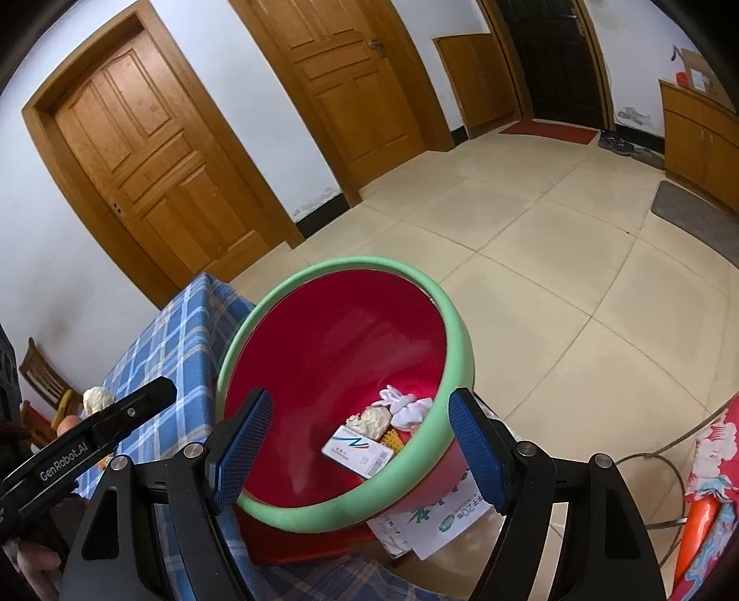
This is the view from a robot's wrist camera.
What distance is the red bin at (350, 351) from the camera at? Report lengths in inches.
It's 14.4 inches away.
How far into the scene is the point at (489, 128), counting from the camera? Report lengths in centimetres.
Roughly 182.7 centimetres from the viewpoint.
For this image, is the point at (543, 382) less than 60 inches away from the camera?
yes
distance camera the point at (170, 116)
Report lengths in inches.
Its depth is about 41.3 inches.
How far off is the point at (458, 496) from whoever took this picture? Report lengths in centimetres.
Estimated at 30.2 centimetres.
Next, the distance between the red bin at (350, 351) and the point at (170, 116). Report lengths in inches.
Looks like 69.2 inches.
